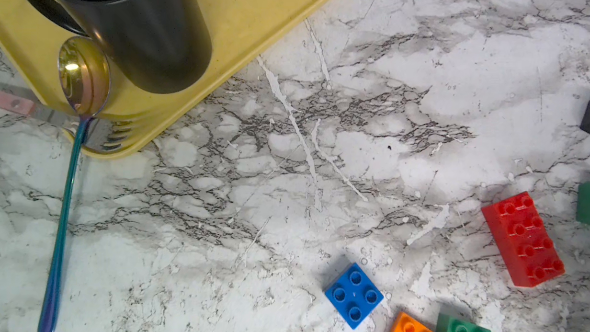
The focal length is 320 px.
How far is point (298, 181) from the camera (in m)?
0.260
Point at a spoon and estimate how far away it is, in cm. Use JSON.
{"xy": [84, 69], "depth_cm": 23.6}
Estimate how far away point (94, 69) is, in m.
0.237
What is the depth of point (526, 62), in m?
0.298
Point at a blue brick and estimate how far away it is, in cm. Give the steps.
Location: (355, 296)
Edges: (337, 279), (370, 312)
Apparent size = √((370 − 337)² + (312 − 279)²) = 47 px
Physical size ≈ 3.1 cm
Depth = focal length × physical size ÷ apparent size = 320 × 3.1 ÷ 47 = 21.1 cm
